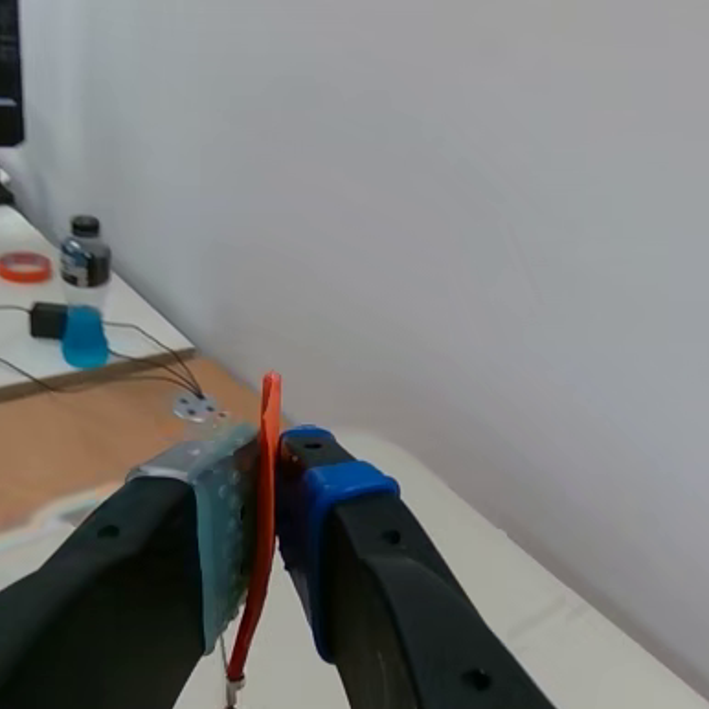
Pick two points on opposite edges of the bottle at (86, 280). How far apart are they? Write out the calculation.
Actual size ≈ 22.4 cm
Opposite edges: (86, 215), (86, 368)
Size in pixels = 368 − 215 = 153 px
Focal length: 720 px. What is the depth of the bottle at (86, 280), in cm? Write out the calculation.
Distance = focal length × actual size / size in pixels = 720 × 22.4 / 153 = 105.4 cm
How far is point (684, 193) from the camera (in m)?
0.571
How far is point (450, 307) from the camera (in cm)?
77.7
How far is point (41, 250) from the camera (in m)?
1.329
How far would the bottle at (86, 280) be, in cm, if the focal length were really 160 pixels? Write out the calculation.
Distance = focal length × actual size / size in pixels = 160 × 22.4 / 153 = 23.4 cm
